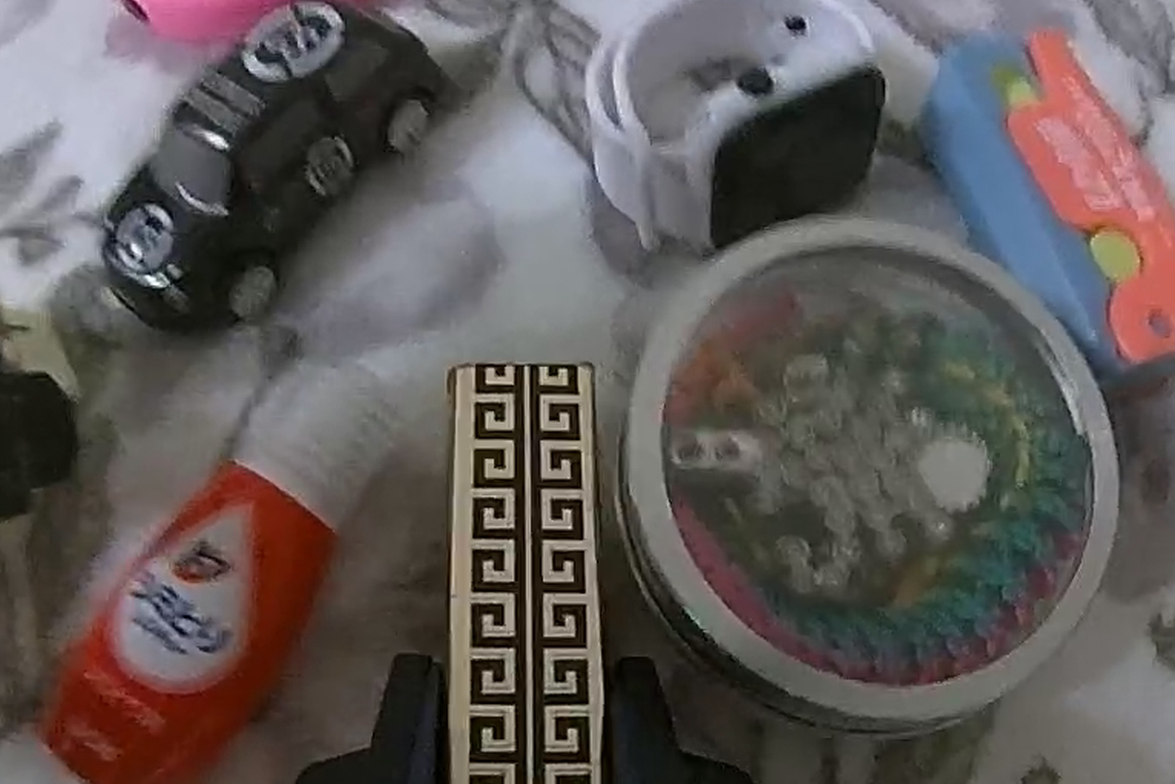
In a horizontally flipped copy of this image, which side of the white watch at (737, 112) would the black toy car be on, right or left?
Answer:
right
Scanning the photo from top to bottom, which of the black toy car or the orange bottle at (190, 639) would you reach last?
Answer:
the orange bottle
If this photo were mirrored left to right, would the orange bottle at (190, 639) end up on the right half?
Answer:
yes
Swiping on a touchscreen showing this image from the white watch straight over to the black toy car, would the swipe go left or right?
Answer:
left
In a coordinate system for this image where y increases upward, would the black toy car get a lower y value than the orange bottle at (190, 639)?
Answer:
no
